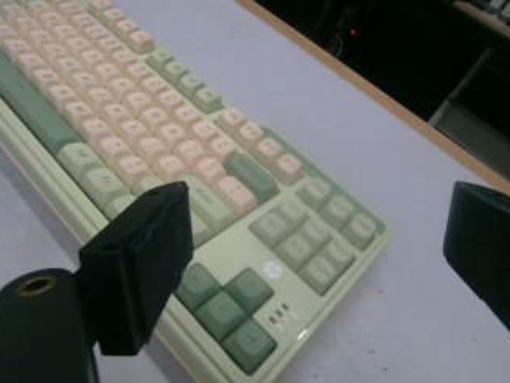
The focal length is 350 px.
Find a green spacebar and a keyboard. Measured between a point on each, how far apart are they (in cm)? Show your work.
Green spacebar: at (34, 110), depth ≈ 20.2 cm
Keyboard: at (112, 123), depth ≈ 22.0 cm
Difference in the image plane ≈ 3.7 cm
Depth difference = 22.0 − 20.2 = 1.8 cm
Total distance = √(difference in the image plane² + depth difference²) = √(3.7² + 1.8²) = 4.1 cm
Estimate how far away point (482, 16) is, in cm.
106.9
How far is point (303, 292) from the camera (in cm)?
18.8
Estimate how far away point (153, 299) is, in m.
0.074
